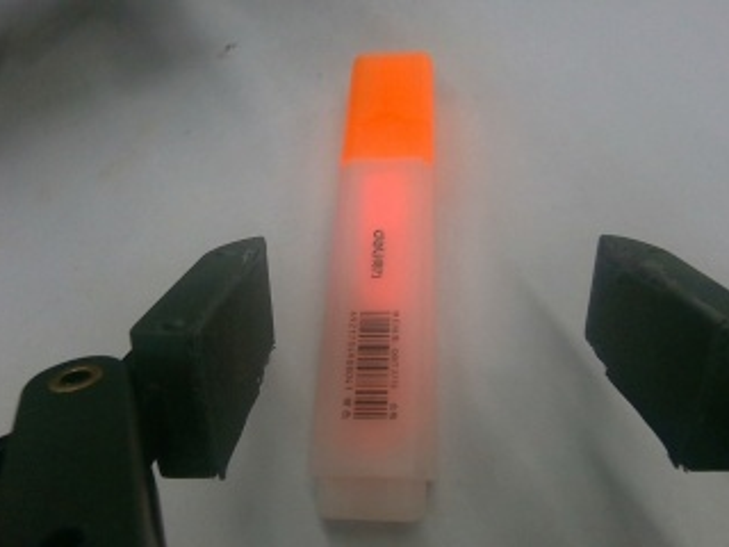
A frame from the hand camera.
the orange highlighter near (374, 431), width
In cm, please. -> 2.3
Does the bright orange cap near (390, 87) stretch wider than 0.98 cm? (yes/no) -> yes
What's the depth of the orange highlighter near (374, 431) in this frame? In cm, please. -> 9.5
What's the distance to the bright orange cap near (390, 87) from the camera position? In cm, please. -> 13.6
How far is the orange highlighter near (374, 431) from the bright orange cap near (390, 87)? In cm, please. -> 9.1
